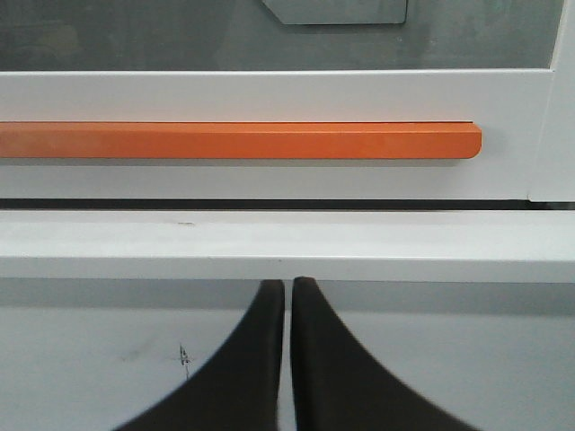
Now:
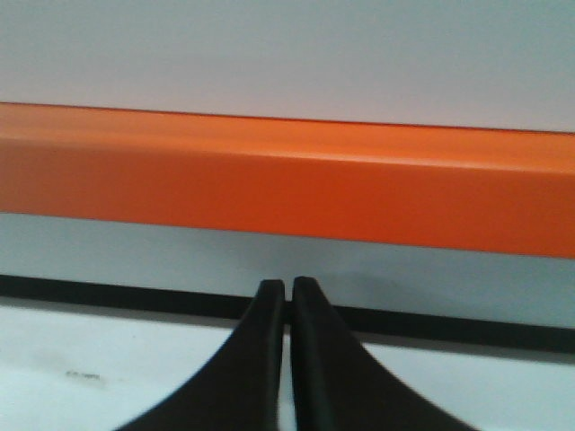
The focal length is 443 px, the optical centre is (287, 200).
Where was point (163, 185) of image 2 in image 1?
[195, 143]
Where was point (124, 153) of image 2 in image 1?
[181, 131]
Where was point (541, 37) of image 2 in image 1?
[320, 88]
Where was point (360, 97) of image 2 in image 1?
[264, 109]
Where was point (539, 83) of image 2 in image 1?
[322, 103]
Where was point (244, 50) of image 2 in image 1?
[221, 94]
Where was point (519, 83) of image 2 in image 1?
[316, 103]
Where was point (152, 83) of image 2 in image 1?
[186, 107]
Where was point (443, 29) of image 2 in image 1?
[289, 86]
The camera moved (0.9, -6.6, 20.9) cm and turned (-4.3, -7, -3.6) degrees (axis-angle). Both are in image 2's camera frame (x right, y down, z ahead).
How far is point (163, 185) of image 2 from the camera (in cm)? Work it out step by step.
Same point in image 1: (195, 143)
Lens distortion: small
With the camera's turn undone = (195, 143) rotated by (4.3, 7, 3.6) degrees = (254, 106)
Parallax in x = 254 - 163 = 91 px
Pixels from centre = 254 - 287 = -33 px
Depth = (focal length · move right - pixels from centre · move ahead) / parallax = (443 · 0.9 - (-33) · 20.9) / 91 = (398.7 - (-689.7)) / 91 = 1088.4 / 91 = 12.0 cm
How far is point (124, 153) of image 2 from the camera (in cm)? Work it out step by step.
Same point in image 1: (181, 131)
Lens distortion: small
With the camera's turn undone = (181, 131) rotated by (4.3, 7, 3.6) degrees = (241, 93)
Parallax in x = 241 - 124 = 117 px
Pixels from centre = 241 - 287 = -46 px
Depth = (focal length · move right - pixels from centre · move ahead) / parallax = (443 · 0.9 - (-46) · 20.9) / 117 = (398.7 - (-961.4)) / 117 = 1360.1 / 117 = 11.6 cm
